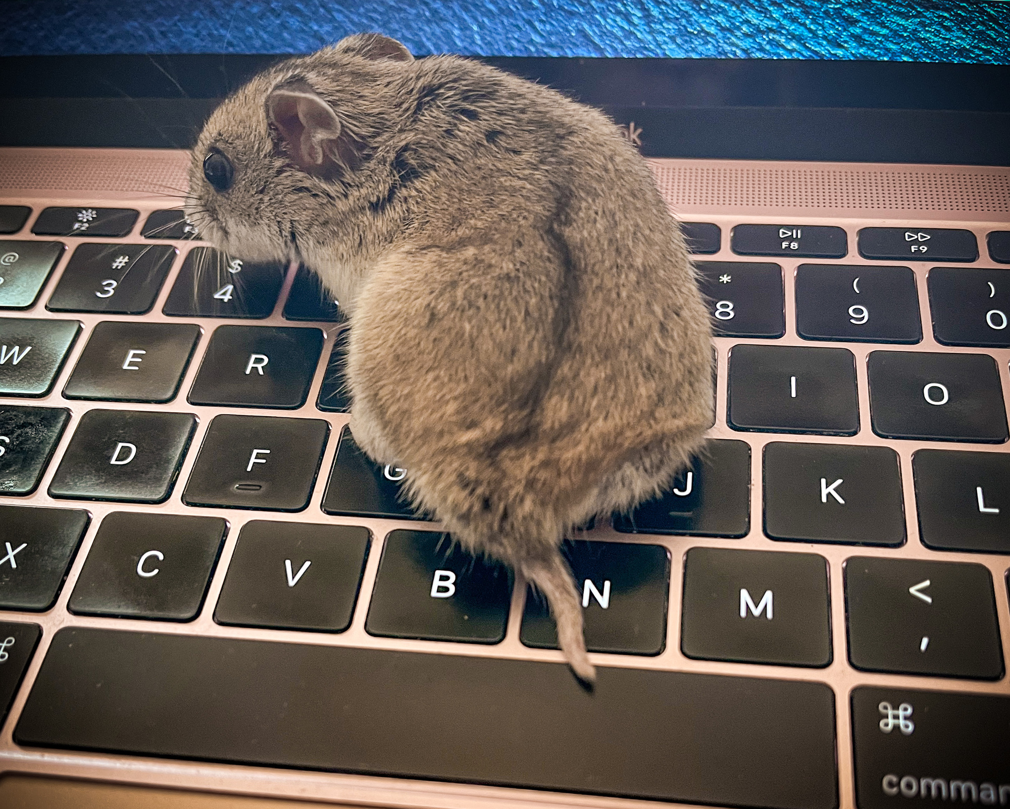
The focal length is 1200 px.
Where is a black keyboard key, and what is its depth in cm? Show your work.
Position in the image: (149, 565)
Edge pixels: (70, 594), (222, 541)
Size in pixels = √((222 − 70)² + (594 − 541)²) = 161 px
Actual size ≈ 2.0 cm
Distance from the camera = focal length × actual size / size in pixels = 1200 × 2.0 / 161 = 14.9 cm
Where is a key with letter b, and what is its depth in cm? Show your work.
Position in the image: (437, 592)
Edge pixels: (375, 577), (508, 606)
Size in pixels = √((508 − 375)² + (606 − 577)²) = 136 px
Actual size ≈ 1.6 cm
Distance from the camera = focal length × actual size / size in pixels = 1200 × 1.6 / 136 = 14.1 cm
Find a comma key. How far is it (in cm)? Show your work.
Position in the image: (921, 617)
Edge pixels: (846, 597), (998, 637)
Size in pixels = √((998 − 846)² + (637 − 597)²) = 157 px
Actual size ≈ 1.8 cm
Distance from the camera = focal length × actual size / size in pixels = 1200 × 1.8 / 157 = 13.8 cm
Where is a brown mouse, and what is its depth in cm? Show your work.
Position in the image: (474, 287)
Edge pixels: (298, 59), (641, 499)
Size in pixels = √((641 − 298)² + (499 − 59)²) = 558 px
Actual size ≈ 7.1 cm
Distance from the camera = focal length × actual size / size in pixels = 1200 × 7.1 / 558 = 15.3 cm
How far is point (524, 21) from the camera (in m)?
0.180
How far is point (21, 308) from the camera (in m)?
0.176
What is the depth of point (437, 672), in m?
0.142
